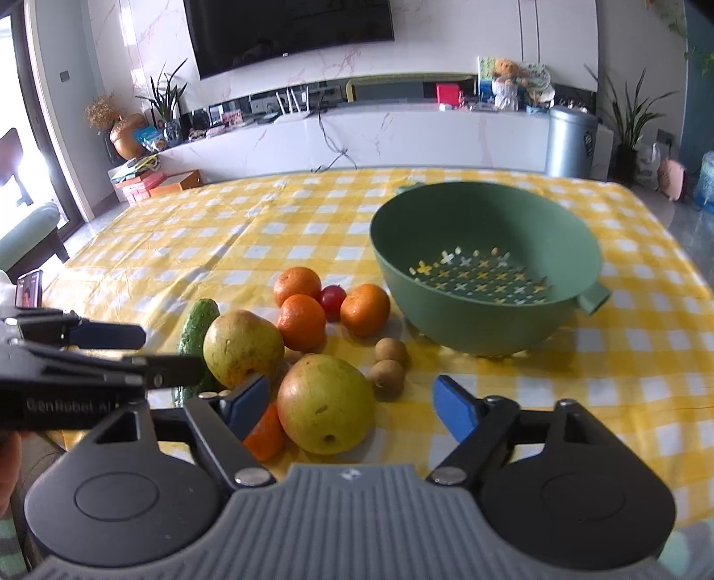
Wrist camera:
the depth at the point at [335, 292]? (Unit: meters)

0.299 meters

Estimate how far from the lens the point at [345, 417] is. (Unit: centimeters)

18.3 centimeters

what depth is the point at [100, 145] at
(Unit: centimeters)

192.4 centimeters

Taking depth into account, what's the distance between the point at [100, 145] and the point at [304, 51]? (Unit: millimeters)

1860 millimeters

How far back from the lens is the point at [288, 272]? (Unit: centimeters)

31.0 centimeters

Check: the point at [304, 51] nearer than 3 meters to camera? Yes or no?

yes

